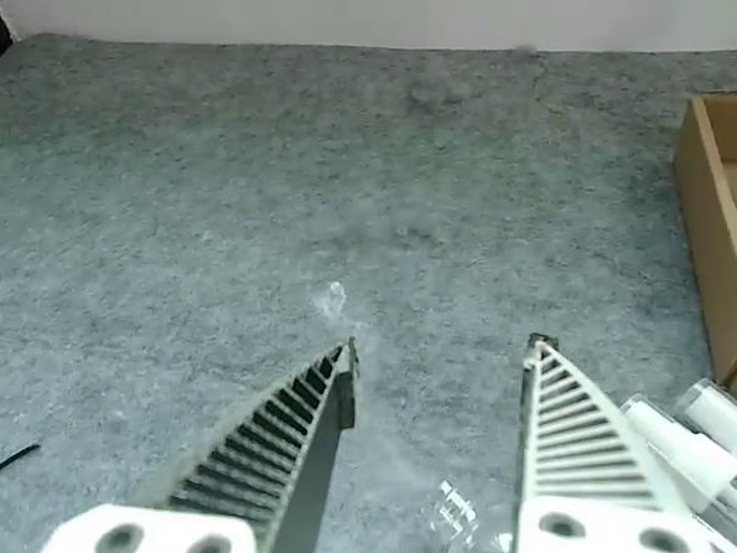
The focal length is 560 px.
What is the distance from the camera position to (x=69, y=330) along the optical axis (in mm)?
283

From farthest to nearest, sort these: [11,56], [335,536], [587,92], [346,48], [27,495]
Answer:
[11,56] → [346,48] → [587,92] → [27,495] → [335,536]

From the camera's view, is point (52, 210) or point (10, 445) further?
point (52, 210)

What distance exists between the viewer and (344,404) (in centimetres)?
12.1

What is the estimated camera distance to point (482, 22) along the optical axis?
0.402m

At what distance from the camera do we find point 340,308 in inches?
10.77

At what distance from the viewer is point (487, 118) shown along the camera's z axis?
361 mm

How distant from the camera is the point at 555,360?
0.115 m

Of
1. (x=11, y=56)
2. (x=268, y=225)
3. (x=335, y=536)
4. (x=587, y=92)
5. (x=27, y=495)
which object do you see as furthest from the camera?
(x=11, y=56)

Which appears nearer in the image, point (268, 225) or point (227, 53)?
point (268, 225)

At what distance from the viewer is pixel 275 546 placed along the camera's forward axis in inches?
3.12

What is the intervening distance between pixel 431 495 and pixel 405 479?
0.011m

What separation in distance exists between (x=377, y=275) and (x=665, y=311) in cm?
13.4

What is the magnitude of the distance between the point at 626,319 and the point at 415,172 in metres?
0.144

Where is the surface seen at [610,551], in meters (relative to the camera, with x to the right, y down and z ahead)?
(0.030, 0.034, 0.070)

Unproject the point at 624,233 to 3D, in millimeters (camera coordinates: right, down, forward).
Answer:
(131, -22, 286)

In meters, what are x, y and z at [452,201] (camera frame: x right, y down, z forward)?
(0.047, -0.042, 0.314)

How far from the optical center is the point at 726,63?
372mm

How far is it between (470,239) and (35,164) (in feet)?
0.969

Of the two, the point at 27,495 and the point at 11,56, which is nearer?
the point at 27,495

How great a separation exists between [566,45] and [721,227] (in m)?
0.219

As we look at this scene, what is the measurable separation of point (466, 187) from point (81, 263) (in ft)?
0.722

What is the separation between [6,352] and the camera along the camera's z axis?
0.278m
